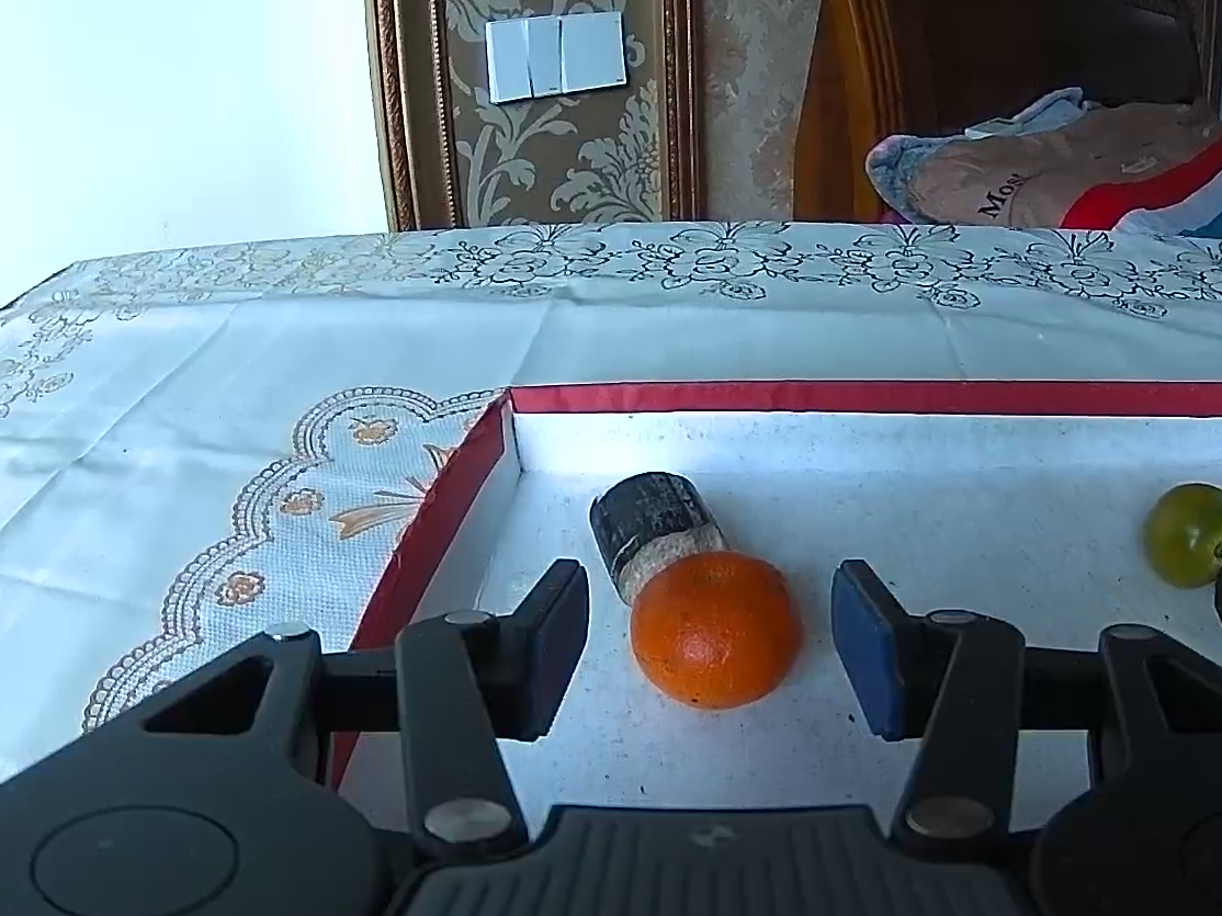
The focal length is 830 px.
If a laser dot intended for the orange at 716,634 fell on the green fruit at 1191,530, would the dot be off to the right or left of where it should be? right
Which direction, right or left, would you tug the green fruit at 1191,530 to get it nearer the middle of the image? left
